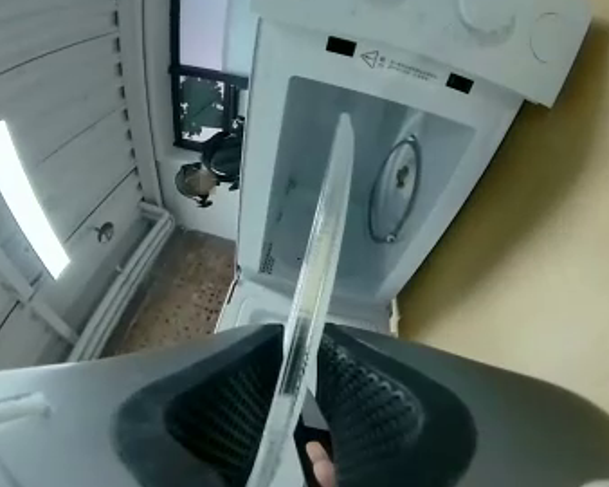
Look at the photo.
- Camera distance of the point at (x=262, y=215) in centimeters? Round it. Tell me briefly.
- 30 cm or so.
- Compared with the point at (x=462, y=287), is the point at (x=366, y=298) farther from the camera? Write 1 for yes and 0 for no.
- 1
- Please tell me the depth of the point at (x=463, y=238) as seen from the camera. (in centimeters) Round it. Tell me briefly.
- Approximately 29 cm.
